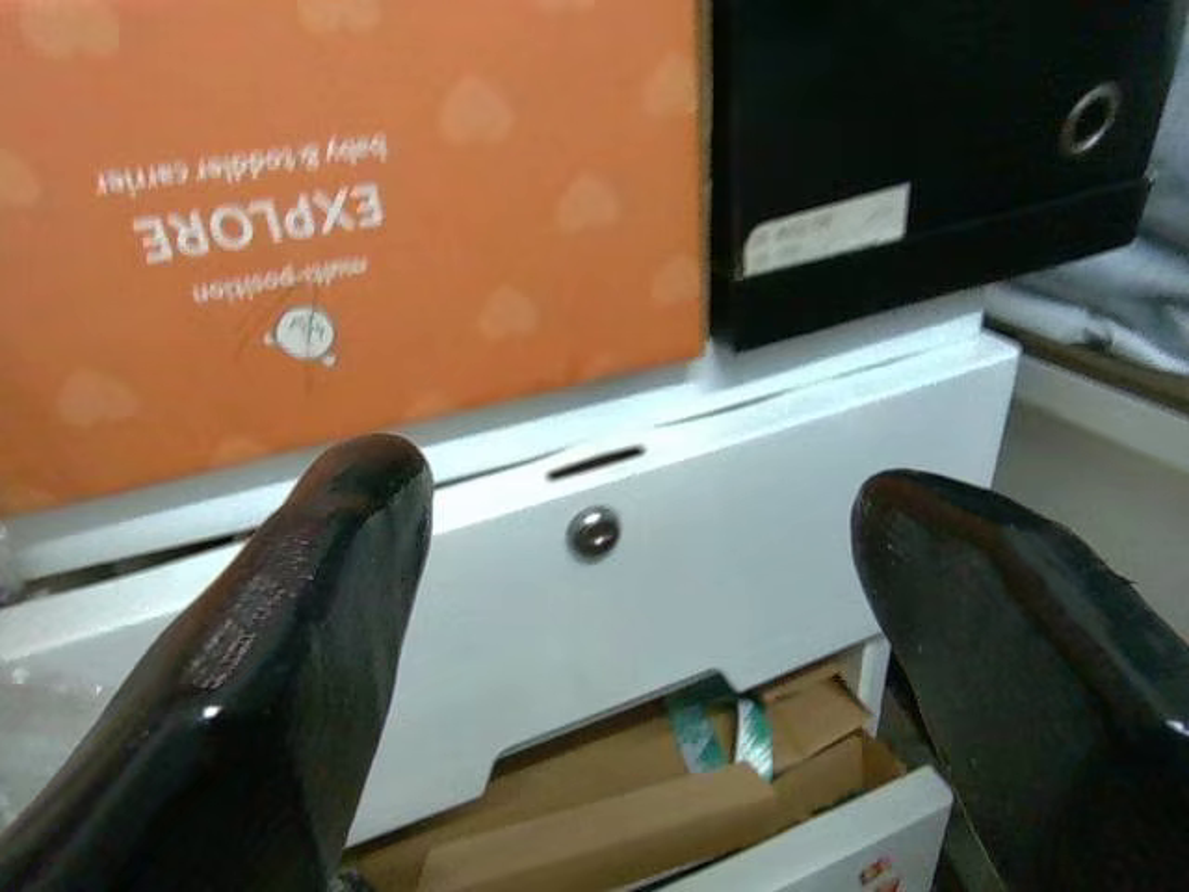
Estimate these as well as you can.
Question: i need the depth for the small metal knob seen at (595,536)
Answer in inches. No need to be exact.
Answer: around 12in

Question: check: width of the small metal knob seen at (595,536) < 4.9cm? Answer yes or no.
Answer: yes

